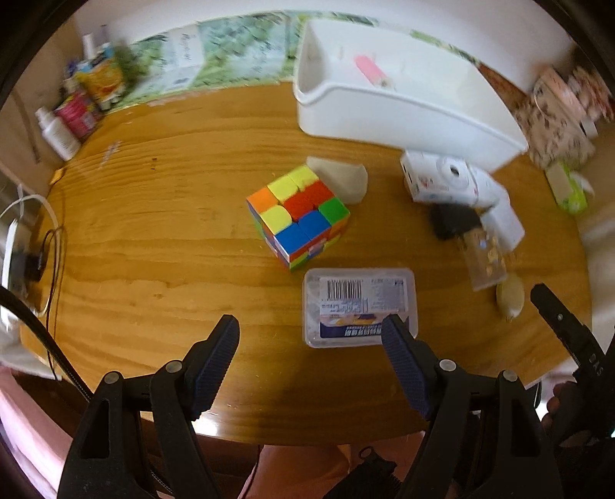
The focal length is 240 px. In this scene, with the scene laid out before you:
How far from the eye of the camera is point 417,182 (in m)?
0.198

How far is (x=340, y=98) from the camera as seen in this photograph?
0.608ft

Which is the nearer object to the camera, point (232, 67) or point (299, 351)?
point (299, 351)

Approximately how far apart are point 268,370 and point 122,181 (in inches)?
11.14

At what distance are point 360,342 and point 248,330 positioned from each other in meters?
0.092

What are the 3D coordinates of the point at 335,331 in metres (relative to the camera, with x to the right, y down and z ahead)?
(0.019, 0.053, 0.161)

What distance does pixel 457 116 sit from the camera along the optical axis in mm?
178

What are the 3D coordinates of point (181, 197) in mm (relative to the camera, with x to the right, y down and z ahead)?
(-134, -63, 218)

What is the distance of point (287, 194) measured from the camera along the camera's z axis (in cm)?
16.5

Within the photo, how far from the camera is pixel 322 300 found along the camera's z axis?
167mm

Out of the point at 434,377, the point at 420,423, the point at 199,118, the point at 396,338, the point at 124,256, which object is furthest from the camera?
the point at 199,118

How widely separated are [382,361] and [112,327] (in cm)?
26.8

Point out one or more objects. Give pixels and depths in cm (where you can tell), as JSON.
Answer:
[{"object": "wooden table", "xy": [154, 238], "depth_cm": 20.3}, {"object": "clear plastic card box", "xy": [359, 305]}]

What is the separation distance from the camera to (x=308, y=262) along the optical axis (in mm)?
208

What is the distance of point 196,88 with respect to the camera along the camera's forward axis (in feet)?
0.909

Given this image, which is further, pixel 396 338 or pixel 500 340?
pixel 500 340

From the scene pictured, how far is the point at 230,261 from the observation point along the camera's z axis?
0.203m

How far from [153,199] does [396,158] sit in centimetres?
28.5
